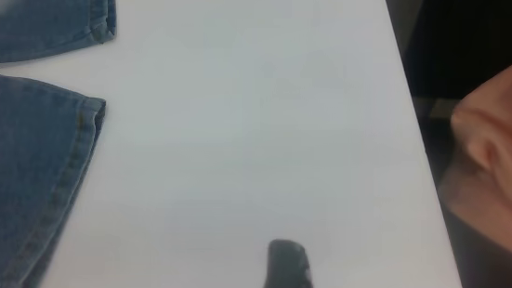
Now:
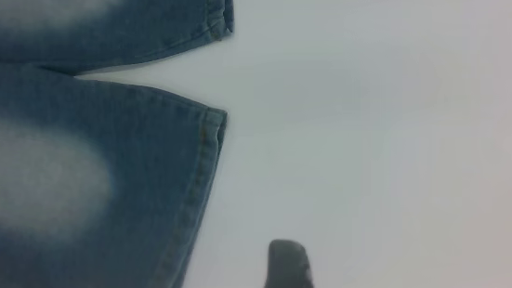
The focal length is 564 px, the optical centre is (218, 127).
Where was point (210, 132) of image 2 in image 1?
[87, 117]
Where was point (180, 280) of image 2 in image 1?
[46, 259]
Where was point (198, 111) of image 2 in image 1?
[76, 99]
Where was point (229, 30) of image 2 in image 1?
[112, 33]
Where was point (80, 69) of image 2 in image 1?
out of view
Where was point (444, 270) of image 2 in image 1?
[315, 232]
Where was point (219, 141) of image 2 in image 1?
[97, 127]
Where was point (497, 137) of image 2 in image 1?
[356, 118]
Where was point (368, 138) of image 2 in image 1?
[241, 121]
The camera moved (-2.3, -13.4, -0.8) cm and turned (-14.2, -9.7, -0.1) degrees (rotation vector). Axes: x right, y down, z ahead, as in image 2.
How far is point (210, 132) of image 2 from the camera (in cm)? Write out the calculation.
In image 1: (87, 117)
Lens distortion: small
With the camera's turn undone = (87, 117) rotated by (14.2, 9.7, 0.1) degrees = (182, -25)
Disparity in y = -25 - 132 = -157 px
Pixels from centre = -25 - 127 = -152 px
Depth = (focal length * move down - pixels from centre * move ahead) / disparity = (564 * (-13.4) - (-152) * (-0.8)) / (-157) = (-7557.6 - 121.6) / (-157) = -7679.2 / (-157) = 48.9 cm
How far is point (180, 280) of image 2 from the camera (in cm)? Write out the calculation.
In image 1: (46, 259)
Lens distortion: small
With the camera's turn undone = (46, 259) rotated by (14.2, 9.7, 0.1) degrees = (149, 114)
Disparity in y = 114 - 280 = -166 px
Pixels from centre = 114 - 127 = -13 px
Depth = (focal length * move down - pixels from centre * move ahead) / disparity = (564 * (-13.4) - (-13) * (-0.8)) / (-166) = (-7557.6 - 10.4) / (-166) = -7568 / (-166) = 45.6 cm
